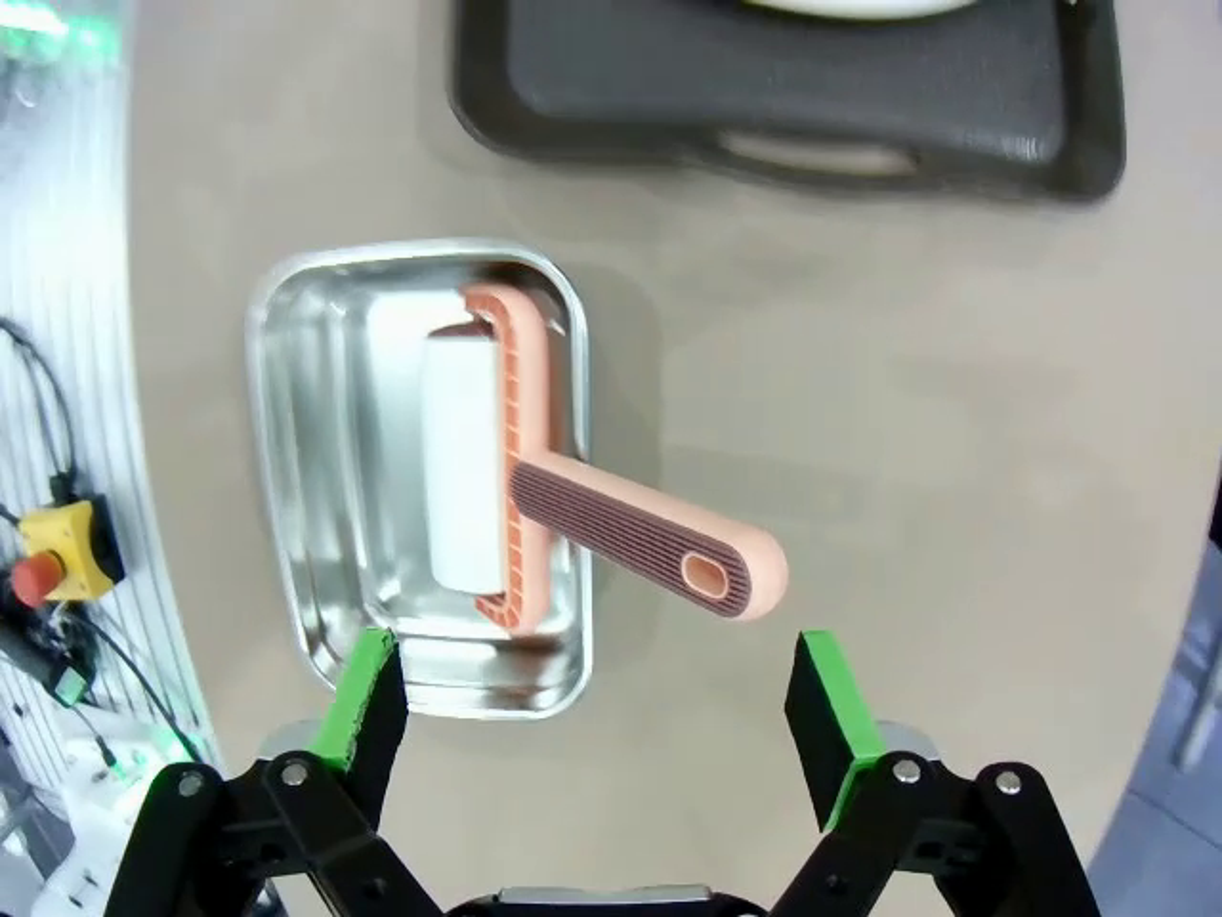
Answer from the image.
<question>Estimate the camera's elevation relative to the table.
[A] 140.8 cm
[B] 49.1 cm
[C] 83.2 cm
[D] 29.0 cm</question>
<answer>[D] 29.0 cm</answer>
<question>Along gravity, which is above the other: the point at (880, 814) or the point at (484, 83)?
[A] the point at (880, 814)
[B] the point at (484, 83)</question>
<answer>[A] the point at (880, 814)</answer>
